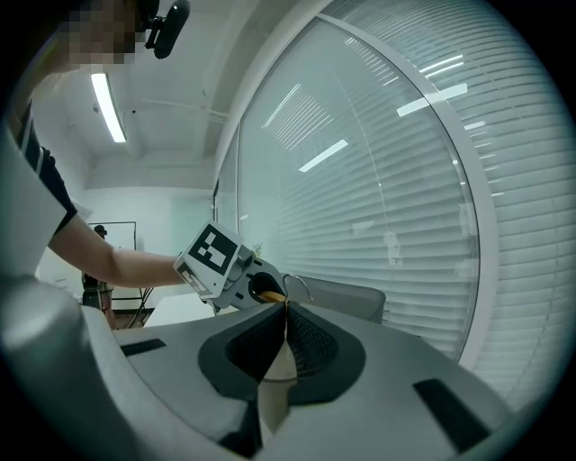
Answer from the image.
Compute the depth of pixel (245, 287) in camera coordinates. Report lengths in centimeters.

18.6 centimeters or so.

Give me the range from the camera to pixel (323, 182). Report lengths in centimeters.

It's 35.8 centimeters away.

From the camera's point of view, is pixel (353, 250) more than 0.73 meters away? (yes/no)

no

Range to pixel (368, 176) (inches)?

10.1 inches from the camera.

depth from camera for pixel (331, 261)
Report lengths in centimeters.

Maybe 34.1 centimeters.

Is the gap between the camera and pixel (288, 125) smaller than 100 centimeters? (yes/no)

yes

